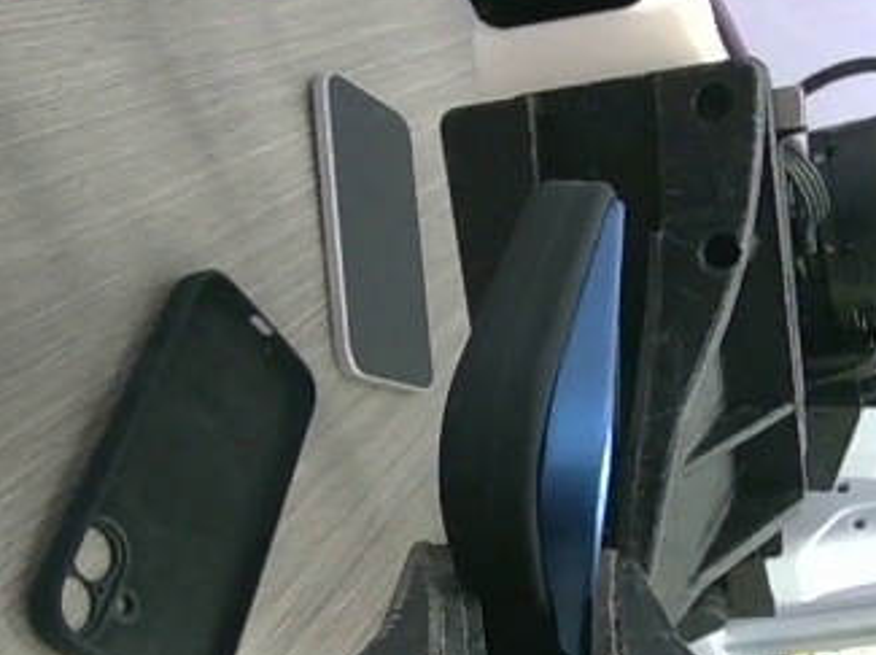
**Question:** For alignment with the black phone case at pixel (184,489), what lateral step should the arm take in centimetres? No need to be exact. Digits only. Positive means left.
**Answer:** 12

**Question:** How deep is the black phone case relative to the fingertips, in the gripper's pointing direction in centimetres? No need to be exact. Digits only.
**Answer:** 14

